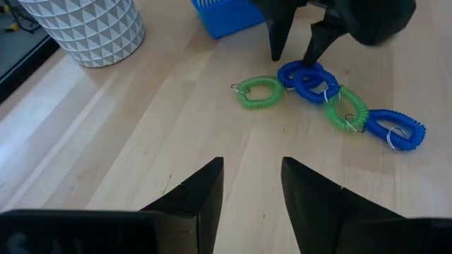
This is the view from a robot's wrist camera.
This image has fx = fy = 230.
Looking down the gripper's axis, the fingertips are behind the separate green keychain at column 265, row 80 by 0.195m.
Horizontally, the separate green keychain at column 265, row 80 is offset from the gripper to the right.
